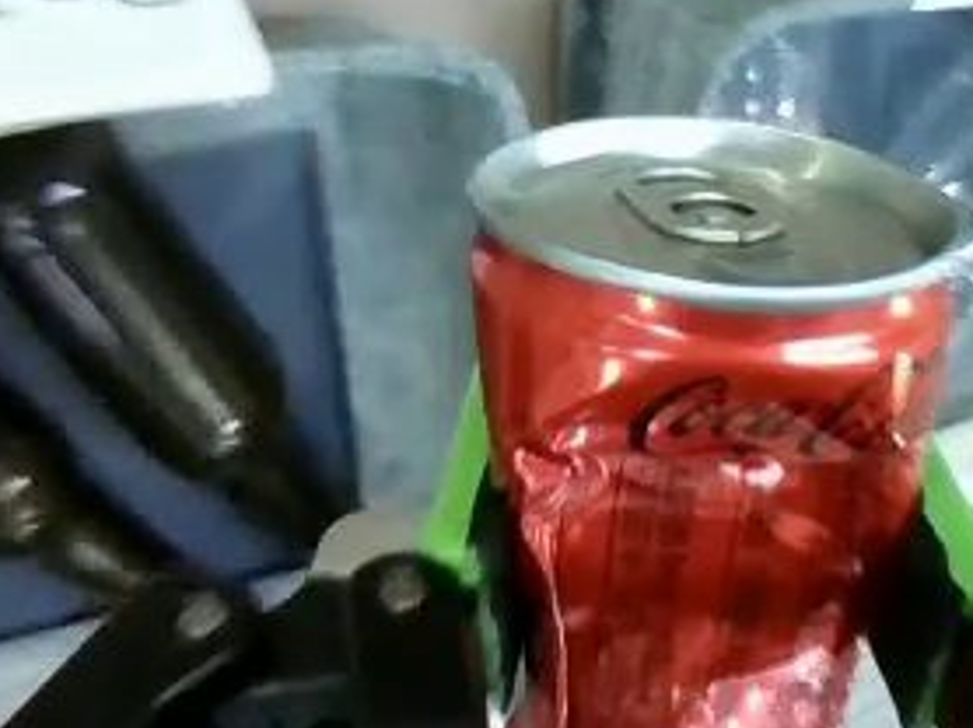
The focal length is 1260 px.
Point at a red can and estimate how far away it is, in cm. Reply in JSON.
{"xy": [694, 470], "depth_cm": 11.7}
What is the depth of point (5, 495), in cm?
30.8
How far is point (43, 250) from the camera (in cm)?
30.5
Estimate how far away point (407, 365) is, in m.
0.393
